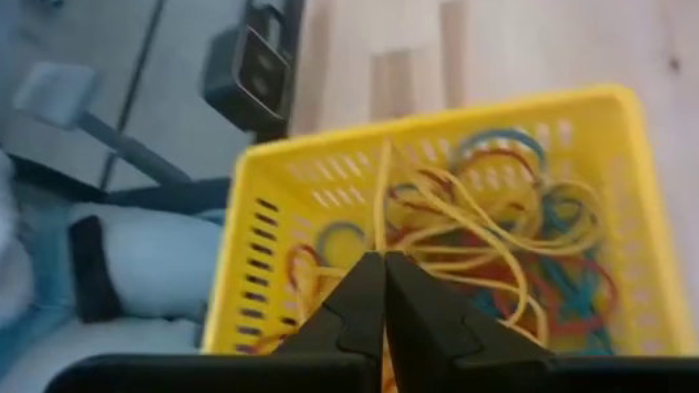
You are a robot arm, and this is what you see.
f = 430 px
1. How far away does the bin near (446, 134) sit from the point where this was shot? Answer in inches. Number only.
6.3
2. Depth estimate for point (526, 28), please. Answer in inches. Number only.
8.7
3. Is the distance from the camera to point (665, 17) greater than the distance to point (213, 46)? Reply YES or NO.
NO
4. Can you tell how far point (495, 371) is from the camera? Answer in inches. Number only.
1.8
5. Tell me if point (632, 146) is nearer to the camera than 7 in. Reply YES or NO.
YES
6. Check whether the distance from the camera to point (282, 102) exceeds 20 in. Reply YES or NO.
NO
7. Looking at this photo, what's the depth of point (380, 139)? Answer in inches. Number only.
6.6
